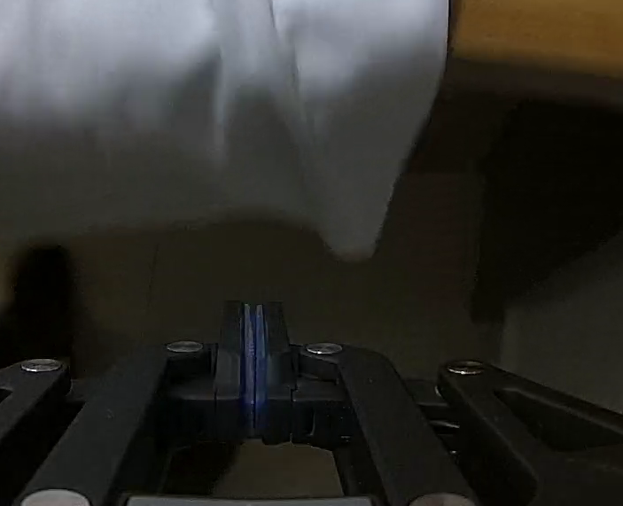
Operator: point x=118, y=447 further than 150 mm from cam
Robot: no
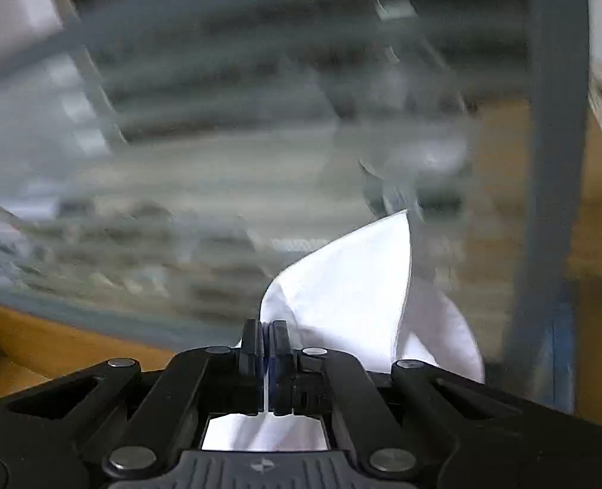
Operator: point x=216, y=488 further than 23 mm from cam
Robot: yes
